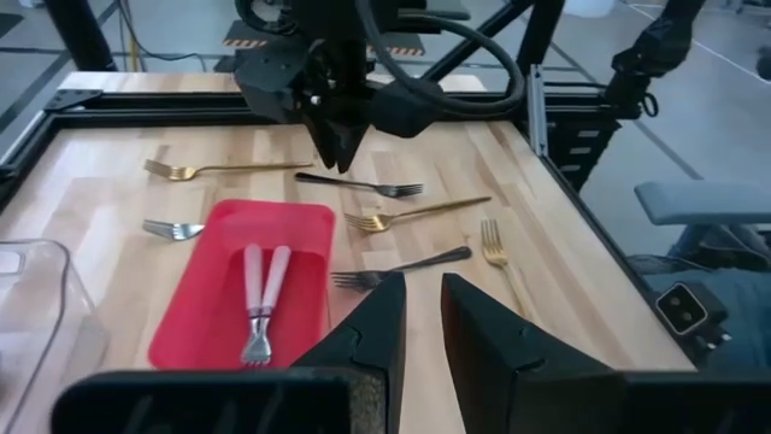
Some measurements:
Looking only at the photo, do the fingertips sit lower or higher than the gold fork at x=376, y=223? Lower
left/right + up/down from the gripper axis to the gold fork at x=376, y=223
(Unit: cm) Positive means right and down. [-2.7, 11.7]
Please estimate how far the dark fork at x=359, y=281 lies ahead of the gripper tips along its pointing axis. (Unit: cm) 28.3
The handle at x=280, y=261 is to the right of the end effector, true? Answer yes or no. No
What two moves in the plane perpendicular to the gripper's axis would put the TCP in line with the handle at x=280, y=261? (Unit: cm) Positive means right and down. [-13.0, 13.2]
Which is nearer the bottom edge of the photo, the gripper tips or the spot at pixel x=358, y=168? The gripper tips
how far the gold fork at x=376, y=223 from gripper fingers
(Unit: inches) 15.2
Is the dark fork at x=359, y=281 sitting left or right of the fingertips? left
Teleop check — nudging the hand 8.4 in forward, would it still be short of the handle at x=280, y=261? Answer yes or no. Yes
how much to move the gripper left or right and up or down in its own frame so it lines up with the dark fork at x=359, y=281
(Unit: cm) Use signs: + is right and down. [-4.3, 15.4]
